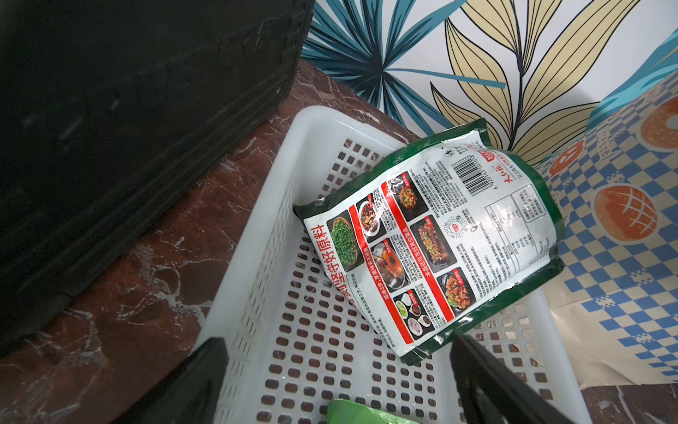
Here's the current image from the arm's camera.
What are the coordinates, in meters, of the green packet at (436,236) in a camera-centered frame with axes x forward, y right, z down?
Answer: (0.215, 0.089, 0.022)
